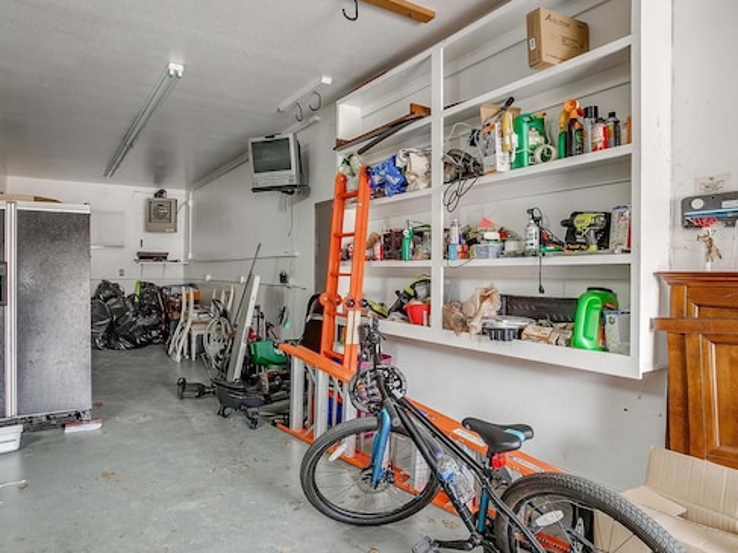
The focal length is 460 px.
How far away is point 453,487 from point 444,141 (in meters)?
2.15

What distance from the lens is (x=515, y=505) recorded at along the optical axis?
1.72m

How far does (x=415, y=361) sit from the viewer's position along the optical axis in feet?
11.4

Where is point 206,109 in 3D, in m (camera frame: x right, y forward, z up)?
(-1.65, 4.54, 1.68)

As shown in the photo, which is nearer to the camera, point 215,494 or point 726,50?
point 726,50

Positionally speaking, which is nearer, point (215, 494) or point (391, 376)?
point (391, 376)

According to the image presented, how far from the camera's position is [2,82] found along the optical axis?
3723mm

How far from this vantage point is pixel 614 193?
238cm

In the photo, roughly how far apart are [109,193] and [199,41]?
6435mm

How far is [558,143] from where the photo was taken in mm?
2443

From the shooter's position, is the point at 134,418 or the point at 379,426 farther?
the point at 134,418

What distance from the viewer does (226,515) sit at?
7.81 ft

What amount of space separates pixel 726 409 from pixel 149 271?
8.98 m

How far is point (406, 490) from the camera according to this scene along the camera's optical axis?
105 inches

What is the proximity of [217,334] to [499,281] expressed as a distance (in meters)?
3.93

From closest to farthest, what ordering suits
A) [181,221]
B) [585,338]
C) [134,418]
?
[585,338] → [134,418] → [181,221]

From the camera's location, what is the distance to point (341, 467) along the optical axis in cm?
293

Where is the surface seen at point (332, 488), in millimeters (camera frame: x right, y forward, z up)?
(-225, 2710, -1270)

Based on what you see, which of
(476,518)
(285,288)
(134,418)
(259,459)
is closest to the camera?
(476,518)

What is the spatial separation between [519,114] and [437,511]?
2.28 metres

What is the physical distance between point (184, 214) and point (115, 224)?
1273mm

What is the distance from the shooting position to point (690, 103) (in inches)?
84.6

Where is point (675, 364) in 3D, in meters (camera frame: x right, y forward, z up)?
(1.27, 2.01, -0.37)
